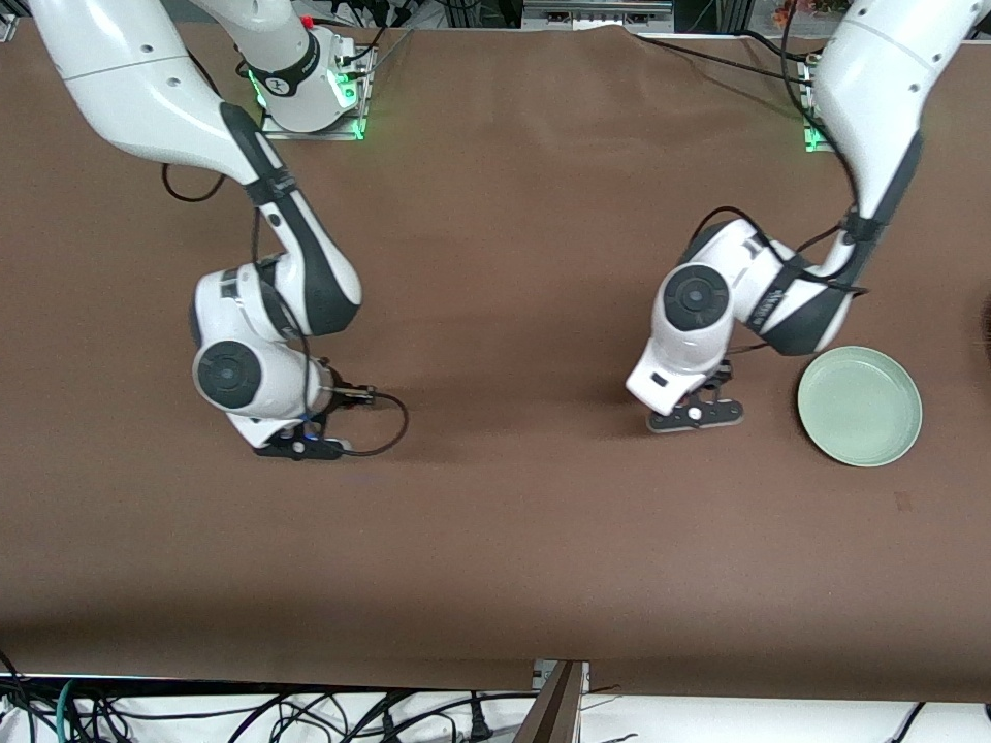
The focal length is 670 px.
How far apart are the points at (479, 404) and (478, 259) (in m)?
0.26
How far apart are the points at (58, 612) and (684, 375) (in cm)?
98.0
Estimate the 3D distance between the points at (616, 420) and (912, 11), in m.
0.67
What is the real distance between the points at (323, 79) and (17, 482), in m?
0.82
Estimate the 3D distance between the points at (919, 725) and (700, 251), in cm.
74.7
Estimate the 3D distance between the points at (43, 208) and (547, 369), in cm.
96.2
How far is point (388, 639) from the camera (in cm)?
97.6
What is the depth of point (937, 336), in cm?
112.6
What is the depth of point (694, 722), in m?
0.95
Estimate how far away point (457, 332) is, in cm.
113.3
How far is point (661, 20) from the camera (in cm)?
218.5
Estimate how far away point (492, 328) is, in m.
1.14
